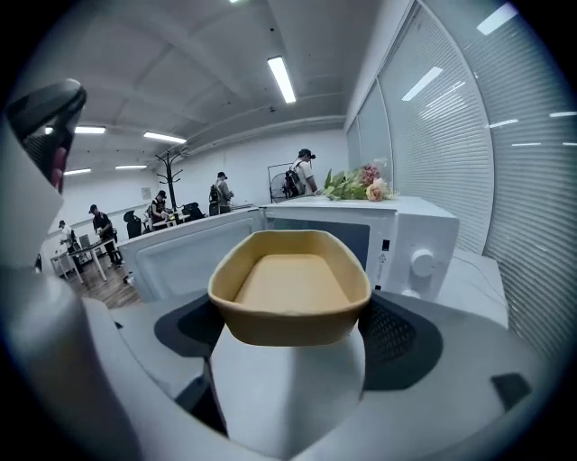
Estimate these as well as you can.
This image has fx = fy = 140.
[request] What's the distance from my viewpoint to the surface at 380,196?
A) 0.3 feet B) 0.6 feet C) 1.0 feet D) 0.2 feet
[reply] C
[request] How much farther from the camera is the surface at 173,153 than the surface at 315,112?
A) 6.4 feet B) 13.8 feet C) 3.0 feet
[reply] C
[request] Compare the surface at 372,280 with the surface at 322,154: which one is closer to the camera?
A) the surface at 322,154 B) the surface at 372,280
[reply] B
[request] Give me the range from the camera to the surface at 326,121.
A) 5.6 feet B) 10.2 feet
[reply] B
[request] What's the range from the camera to the surface at 192,181?
A) 16.5 feet B) 25.8 feet
[reply] A
[request] What's the length of the vector from the surface at 326,121 to the surface at 380,196?
A) 22.5 feet B) 13.4 feet
[reply] B
[request] Measure the surface at 315,112 to the surface at 372,280, straight line.
A) 31.9 feet B) 15.0 feet C) 7.0 feet
[reply] B
